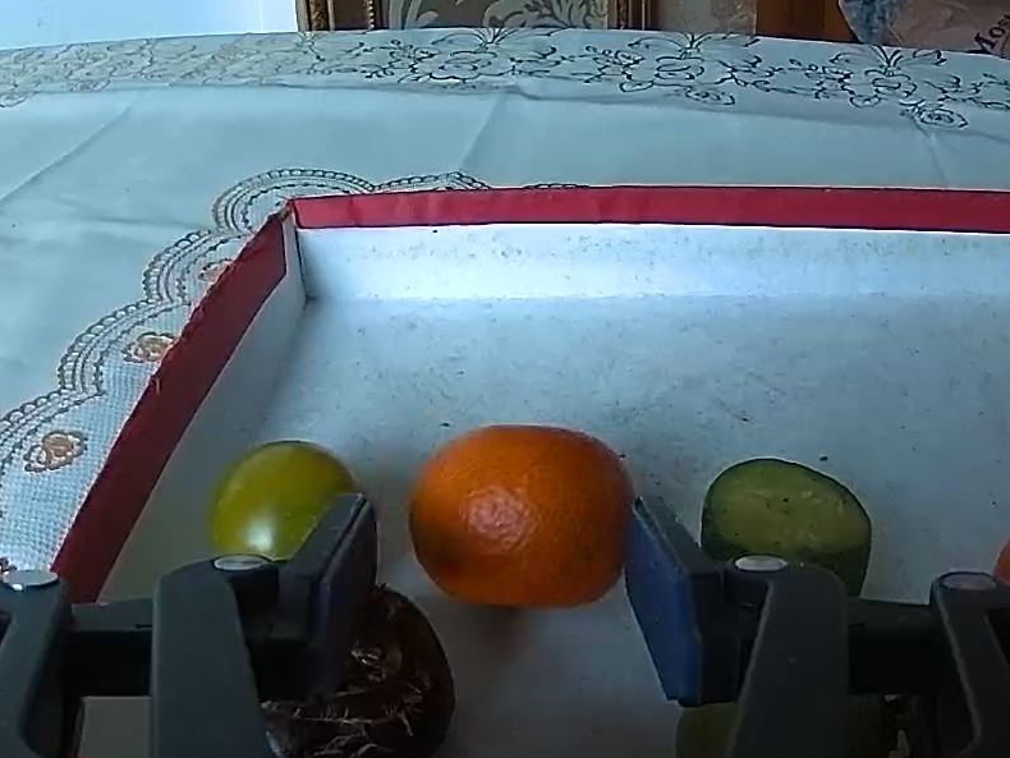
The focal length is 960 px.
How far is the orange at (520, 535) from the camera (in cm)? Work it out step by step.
True span ≈ 3.2 cm
Edge pixels: (520, 425), (520, 609)
Apparent span = 609 - 425 = 184 px
Distance = focal length * true span / apparent span = 960 * 3.2 / 184 = 16.7 cm
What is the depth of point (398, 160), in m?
0.407
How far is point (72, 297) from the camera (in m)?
0.311
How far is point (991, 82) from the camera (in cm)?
49.7
